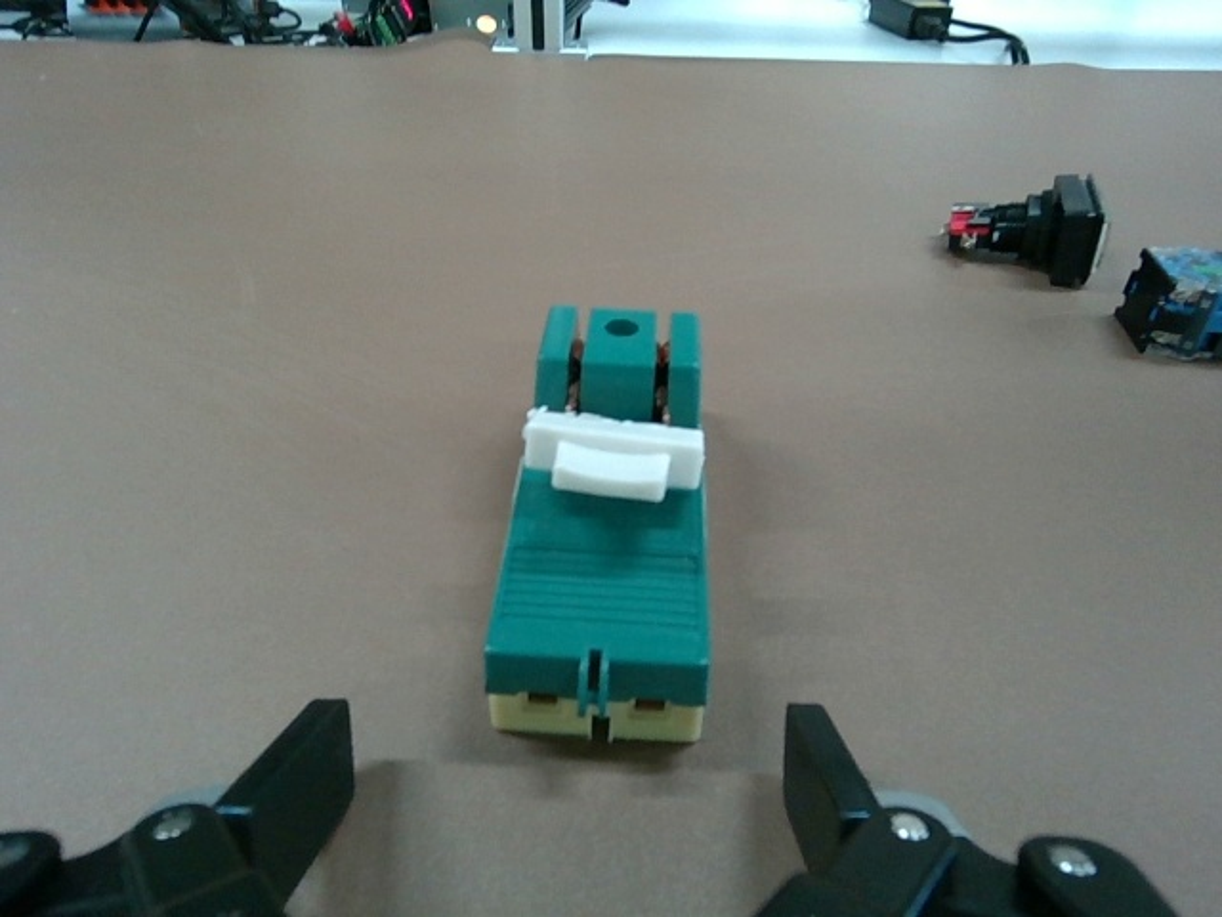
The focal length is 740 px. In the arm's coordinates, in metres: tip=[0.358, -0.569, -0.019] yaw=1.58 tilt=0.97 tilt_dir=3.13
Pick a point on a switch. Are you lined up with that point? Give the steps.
Switch: at (604, 574)
Going straight down, the gripper lands at: (570, 746)
Offset right in the picture: about 0.007 m
Offset up in the picture: about 0.017 m
Picture right, in the arm's axes = (cos(yaw), sin(yaw)) = (cos(1.58), sin(1.58)) = (-0.009, 1.000)
Picture up, in the arm's axes = (-sin(yaw), cos(yaw)) = (-1.000, -0.009)
Move = offset right * picture right + offset up * picture up = 0.007 * (-0.009, 1.000) + 0.017 * (-1.000, -0.009) = (-0.017, 0.007) m
Target = tip + move = (0.358, -0.569) + (-0.017, 0.007) = (0.341, -0.562) m
Distance to move = sqrt((-0.017)^2 + 0.007^2) = 0.018 m
Lined up (within 0.02 m)? 0.018 < 0.02, so yes
